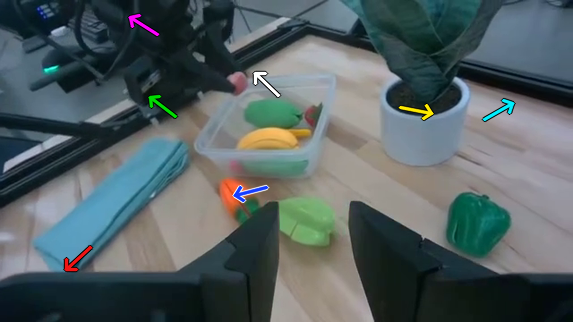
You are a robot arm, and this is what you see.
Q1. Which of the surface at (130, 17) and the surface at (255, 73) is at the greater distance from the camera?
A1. surface at (255, 73)

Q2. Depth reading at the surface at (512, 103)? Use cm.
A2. 39.1

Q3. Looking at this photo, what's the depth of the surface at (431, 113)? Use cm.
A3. 31.4

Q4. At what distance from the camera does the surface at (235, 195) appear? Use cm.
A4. 34.9

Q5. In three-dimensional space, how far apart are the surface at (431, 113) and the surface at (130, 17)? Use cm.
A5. 36.3

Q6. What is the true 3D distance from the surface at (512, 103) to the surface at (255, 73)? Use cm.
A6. 46.3

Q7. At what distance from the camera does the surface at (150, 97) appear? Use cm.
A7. 35.3

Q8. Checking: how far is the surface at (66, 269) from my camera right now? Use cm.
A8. 35.9

